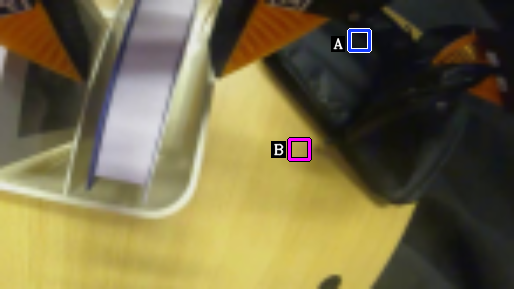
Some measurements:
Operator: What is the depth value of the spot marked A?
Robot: 402 millimetres
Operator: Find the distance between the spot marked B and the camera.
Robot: 420 millimetres
